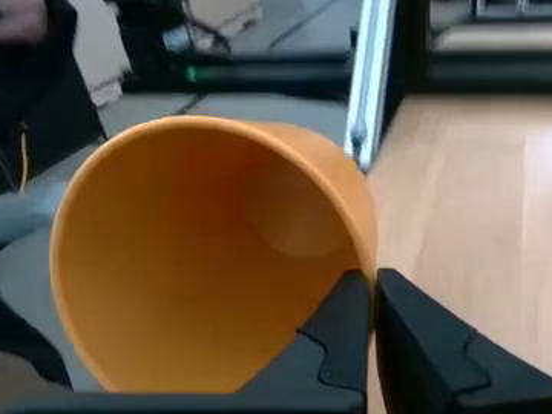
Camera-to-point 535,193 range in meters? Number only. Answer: 0.255
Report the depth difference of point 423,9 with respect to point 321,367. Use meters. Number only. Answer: 0.286
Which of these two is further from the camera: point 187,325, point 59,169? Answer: point 59,169
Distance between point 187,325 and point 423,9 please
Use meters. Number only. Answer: 0.299
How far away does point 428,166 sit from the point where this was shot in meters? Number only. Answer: 0.299
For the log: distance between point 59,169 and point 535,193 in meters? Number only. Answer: 2.436
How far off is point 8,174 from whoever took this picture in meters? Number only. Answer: 2.197
